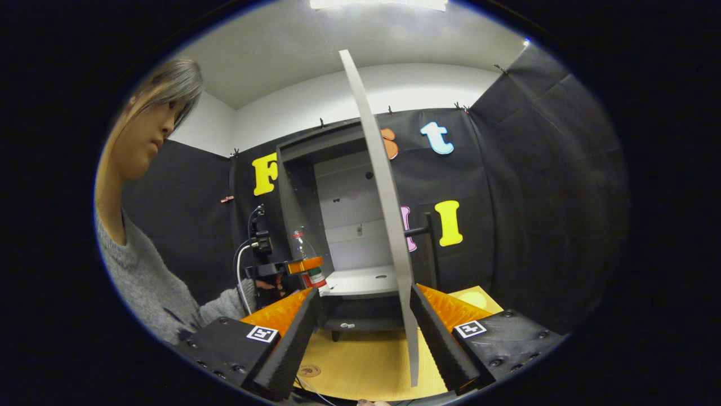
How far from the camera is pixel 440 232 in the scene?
1.00m

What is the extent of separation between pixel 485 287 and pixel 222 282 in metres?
1.71

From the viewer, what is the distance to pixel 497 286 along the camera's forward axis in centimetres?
87.2

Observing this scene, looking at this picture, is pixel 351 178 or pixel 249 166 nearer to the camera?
pixel 351 178

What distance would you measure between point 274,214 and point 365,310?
0.80 meters

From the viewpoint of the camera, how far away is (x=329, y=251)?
31.69 inches

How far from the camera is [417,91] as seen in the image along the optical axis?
45.01 inches

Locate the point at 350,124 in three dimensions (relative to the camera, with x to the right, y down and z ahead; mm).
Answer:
(-41, -338, 590)

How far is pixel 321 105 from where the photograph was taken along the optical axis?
131.2 centimetres

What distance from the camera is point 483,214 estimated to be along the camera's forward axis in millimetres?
972

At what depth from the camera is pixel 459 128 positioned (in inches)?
41.20

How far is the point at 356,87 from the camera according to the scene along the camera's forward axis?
18.3cm

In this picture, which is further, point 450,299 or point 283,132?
point 283,132

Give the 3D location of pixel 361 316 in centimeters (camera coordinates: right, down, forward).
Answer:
(-0.2, 52.5, 64.3)

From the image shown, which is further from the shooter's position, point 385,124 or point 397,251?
point 385,124

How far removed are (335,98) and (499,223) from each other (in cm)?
167.4

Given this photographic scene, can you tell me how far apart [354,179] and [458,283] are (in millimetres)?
972
